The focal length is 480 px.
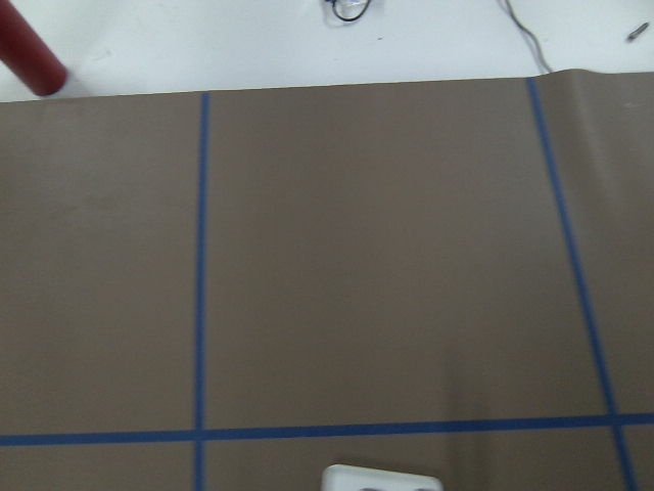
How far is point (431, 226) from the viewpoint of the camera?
52.1cm

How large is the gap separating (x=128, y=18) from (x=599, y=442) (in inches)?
32.95

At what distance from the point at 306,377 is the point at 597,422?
282 millimetres

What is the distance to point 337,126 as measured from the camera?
56.5cm

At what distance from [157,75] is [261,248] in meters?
0.357

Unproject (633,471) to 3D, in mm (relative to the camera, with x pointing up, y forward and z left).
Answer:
(-206, 437, -283)

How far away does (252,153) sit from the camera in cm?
55.7

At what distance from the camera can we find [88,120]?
1.900ft

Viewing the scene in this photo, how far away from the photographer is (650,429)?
448 mm

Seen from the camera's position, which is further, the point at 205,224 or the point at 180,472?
the point at 205,224

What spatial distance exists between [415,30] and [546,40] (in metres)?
0.196

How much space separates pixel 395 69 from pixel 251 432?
20.82 inches

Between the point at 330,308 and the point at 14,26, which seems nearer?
the point at 330,308

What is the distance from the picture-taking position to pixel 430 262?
1.668 feet

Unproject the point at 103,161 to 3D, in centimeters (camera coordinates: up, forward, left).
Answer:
(10.3, 56.1, 26.4)

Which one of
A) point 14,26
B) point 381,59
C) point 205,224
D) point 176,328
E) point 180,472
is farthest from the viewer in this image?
point 381,59

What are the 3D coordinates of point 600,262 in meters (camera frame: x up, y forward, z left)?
(-0.015, 0.502, -0.288)

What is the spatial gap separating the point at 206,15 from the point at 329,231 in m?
0.449

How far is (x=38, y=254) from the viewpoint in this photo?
526 millimetres

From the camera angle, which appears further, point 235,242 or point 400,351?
point 235,242

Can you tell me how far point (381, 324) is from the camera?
489 mm

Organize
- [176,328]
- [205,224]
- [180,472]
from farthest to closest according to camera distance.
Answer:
[205,224] > [176,328] > [180,472]

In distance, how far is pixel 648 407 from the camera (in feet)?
1.491
